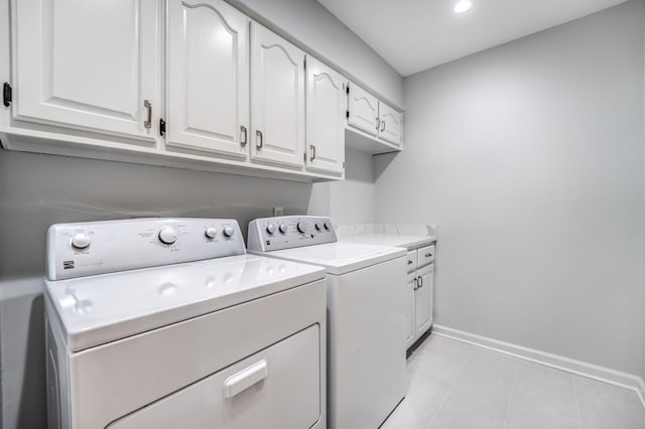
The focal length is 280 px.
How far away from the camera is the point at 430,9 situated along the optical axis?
6.09 feet

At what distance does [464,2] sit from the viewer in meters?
1.79

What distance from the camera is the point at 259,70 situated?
142cm

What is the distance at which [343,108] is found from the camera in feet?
6.53

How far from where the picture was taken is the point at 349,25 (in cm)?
201

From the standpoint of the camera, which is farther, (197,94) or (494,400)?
(494,400)

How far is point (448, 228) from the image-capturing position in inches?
101

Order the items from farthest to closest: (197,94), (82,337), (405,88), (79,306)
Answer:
1. (405,88)
2. (197,94)
3. (79,306)
4. (82,337)

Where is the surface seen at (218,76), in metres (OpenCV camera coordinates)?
(-0.47, -0.62, 1.25)

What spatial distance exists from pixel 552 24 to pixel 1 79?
3033 mm

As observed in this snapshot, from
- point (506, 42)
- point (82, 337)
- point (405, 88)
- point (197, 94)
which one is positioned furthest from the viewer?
point (405, 88)

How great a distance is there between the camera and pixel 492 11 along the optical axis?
1881mm

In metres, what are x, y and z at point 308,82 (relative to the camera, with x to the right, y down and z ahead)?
(-0.08, -0.81, 1.70)

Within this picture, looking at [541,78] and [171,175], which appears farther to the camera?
[541,78]

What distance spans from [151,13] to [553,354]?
124 inches

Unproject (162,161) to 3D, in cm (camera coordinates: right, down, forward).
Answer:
(-74, -25, 129)

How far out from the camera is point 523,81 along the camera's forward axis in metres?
2.18

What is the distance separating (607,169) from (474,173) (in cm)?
81

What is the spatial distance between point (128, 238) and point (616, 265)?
9.25ft

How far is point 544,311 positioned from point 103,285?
2723 millimetres

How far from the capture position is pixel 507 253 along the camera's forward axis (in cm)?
227

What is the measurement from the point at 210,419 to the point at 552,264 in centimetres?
244

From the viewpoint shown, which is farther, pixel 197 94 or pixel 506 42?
pixel 506 42
